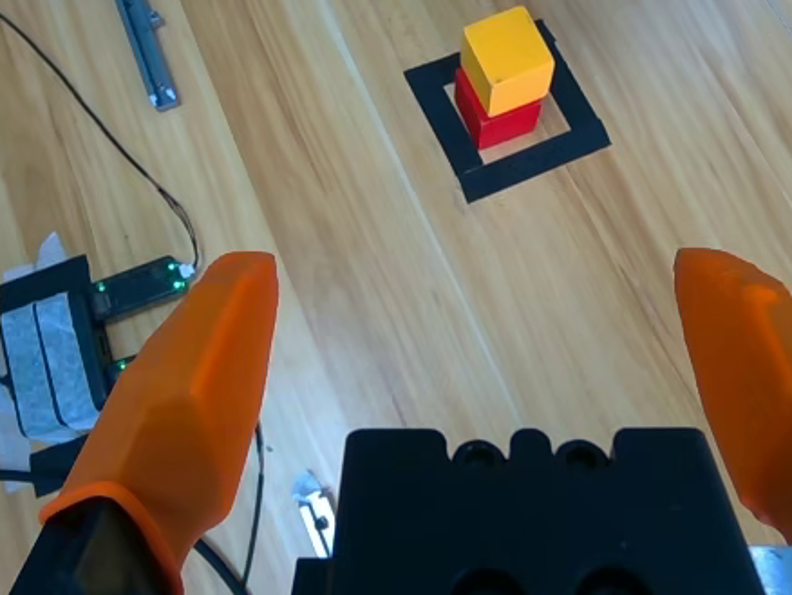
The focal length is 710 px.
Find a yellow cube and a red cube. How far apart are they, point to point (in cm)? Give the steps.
Yellow cube: at (509, 62), depth ≈ 38.8 cm
Red cube: at (489, 131), depth ≈ 43.7 cm
Difference across the image ≈ 3.2 cm
Depth difference = 43.7 - 38.8 = 4.9 cm
Total distance = √(difference across the image² + depth difference²) = √(3.2² + 4.9²) = 5.9 cm
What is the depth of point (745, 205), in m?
0.450
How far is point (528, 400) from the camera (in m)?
0.413
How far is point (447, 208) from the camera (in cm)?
44.6
